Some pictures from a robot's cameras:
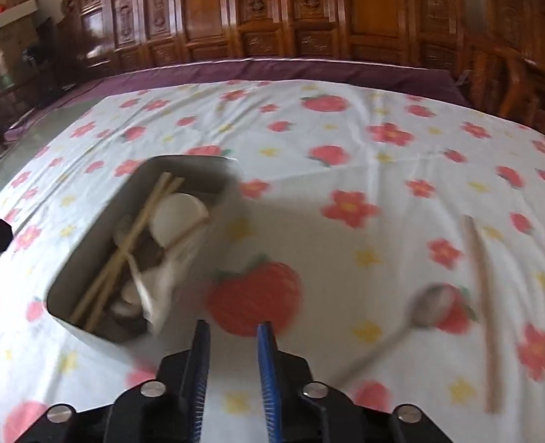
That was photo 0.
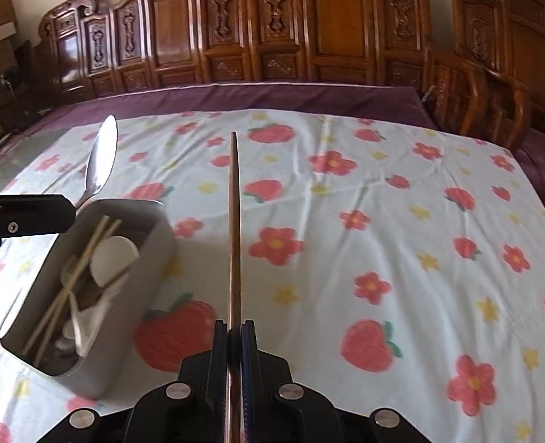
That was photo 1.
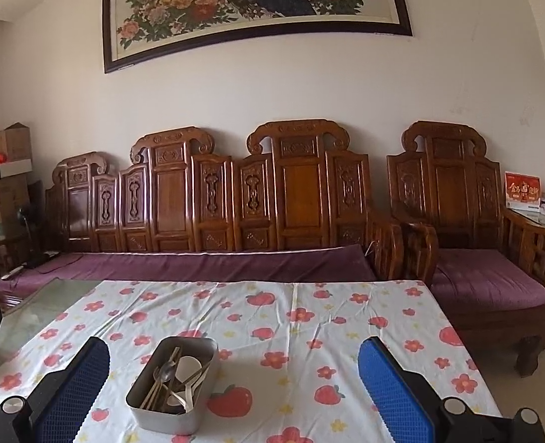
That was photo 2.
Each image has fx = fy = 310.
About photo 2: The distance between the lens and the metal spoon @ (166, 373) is 20 inches.
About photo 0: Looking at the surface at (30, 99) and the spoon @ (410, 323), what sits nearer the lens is the spoon @ (410, 323).
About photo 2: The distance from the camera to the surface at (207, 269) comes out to 53 inches.
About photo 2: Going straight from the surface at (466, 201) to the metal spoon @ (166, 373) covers 62 inches.
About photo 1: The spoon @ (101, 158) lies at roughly 6 inches from the camera.
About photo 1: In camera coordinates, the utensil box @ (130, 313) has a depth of 10 inches.
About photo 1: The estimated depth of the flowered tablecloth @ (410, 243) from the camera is 13 inches.
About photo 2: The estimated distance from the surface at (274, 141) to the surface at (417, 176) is 30 inches.
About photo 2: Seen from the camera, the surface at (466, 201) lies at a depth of 55 inches.
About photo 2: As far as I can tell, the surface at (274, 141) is 61 inches from the camera.
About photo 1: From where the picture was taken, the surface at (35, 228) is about 4 inches away.
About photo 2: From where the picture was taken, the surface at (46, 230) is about 69 inches away.
